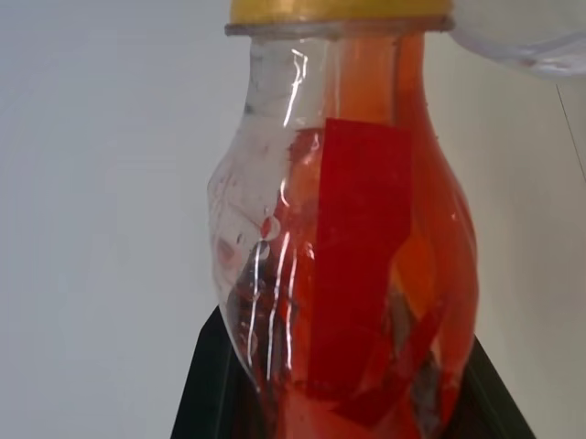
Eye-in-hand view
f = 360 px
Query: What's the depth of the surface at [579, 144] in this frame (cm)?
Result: 21.9 cm.
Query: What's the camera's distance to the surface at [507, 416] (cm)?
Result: 6.1 cm.
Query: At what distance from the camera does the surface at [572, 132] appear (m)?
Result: 0.221 m.
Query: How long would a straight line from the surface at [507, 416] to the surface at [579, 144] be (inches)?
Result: 8.9 in.
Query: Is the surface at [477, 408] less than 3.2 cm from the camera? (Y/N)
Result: N.
